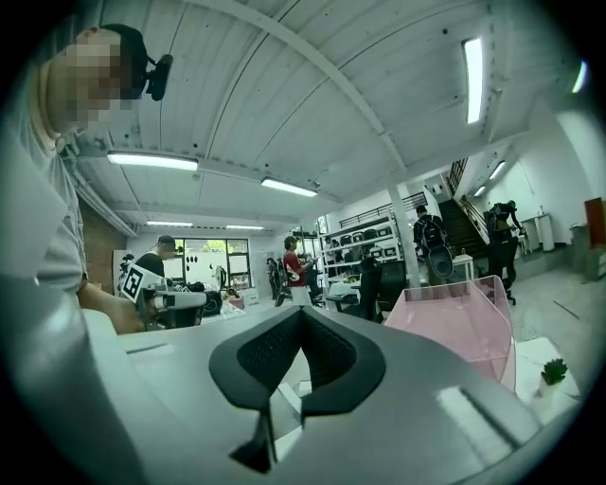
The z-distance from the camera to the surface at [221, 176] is 2315mm.
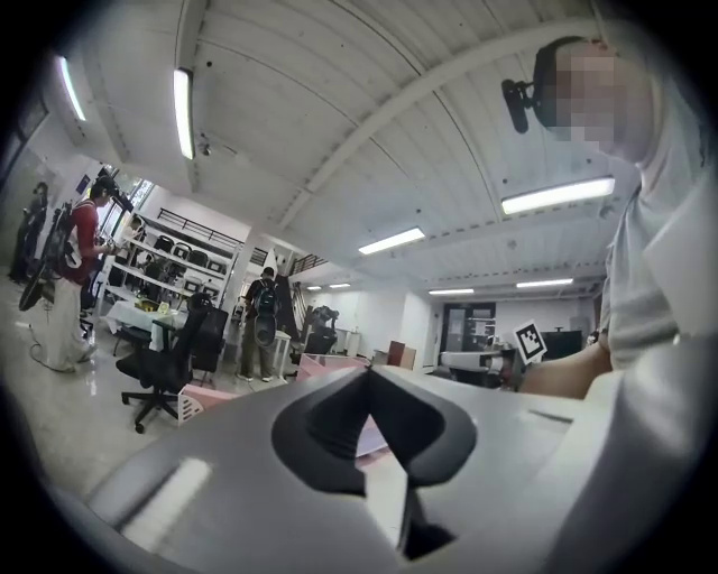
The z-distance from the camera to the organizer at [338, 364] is 663mm.
